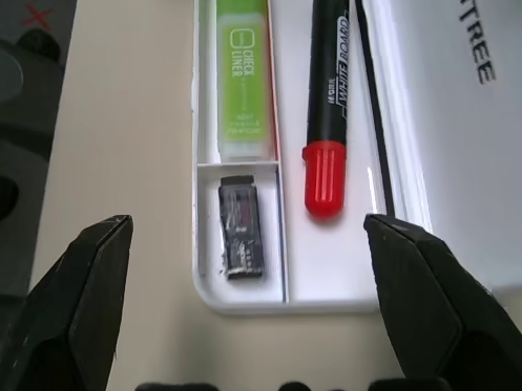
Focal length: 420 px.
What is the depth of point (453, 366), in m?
0.081
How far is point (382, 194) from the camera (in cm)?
18.0
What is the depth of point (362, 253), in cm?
17.3
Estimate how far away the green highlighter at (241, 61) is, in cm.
19.8
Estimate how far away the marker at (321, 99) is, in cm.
18.8
